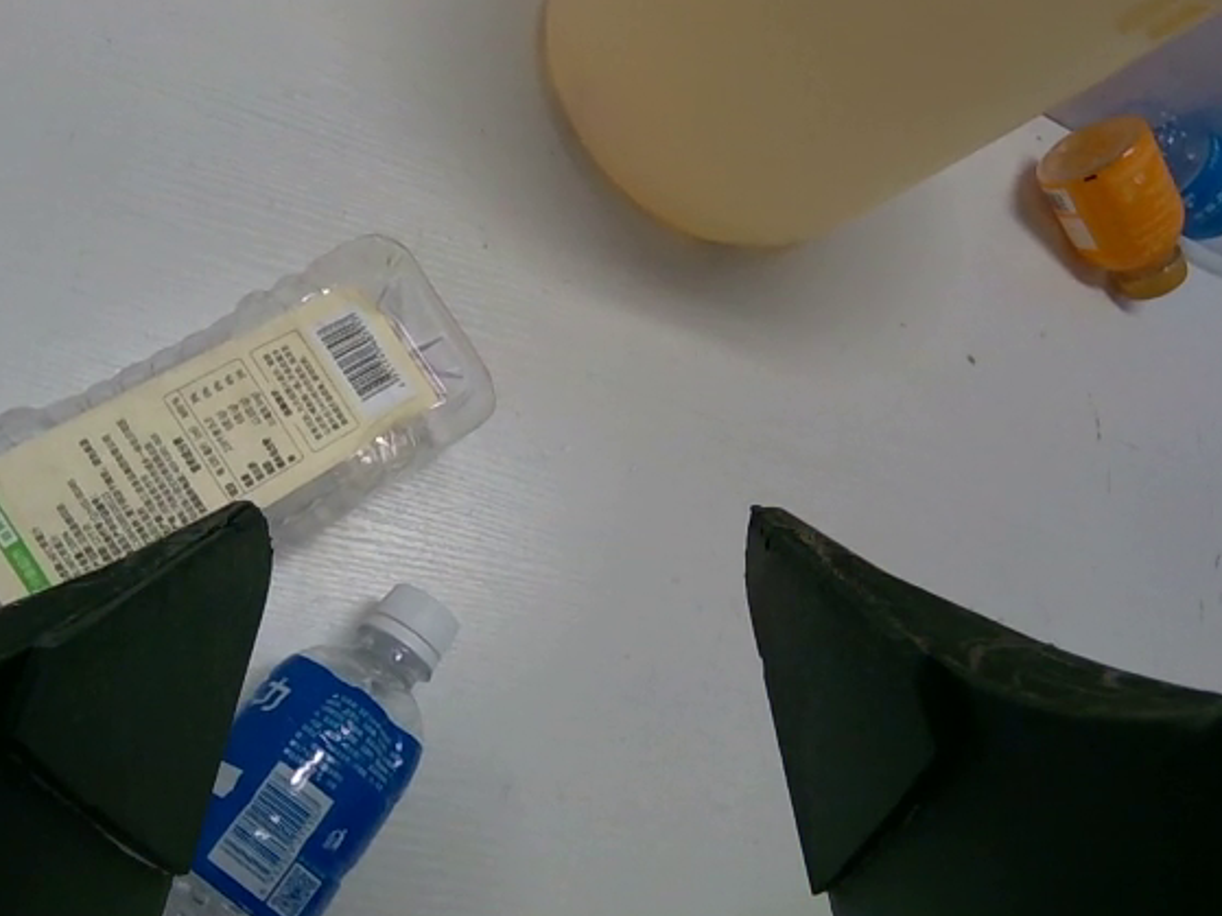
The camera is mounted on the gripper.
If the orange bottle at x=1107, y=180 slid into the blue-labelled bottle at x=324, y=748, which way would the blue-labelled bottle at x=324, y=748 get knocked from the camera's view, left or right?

left

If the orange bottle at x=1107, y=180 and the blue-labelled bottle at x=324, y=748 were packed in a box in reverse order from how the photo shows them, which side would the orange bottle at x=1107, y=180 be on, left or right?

left

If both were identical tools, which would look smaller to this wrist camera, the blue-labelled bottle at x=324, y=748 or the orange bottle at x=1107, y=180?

the orange bottle

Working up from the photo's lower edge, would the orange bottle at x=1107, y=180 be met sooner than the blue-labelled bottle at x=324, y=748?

no

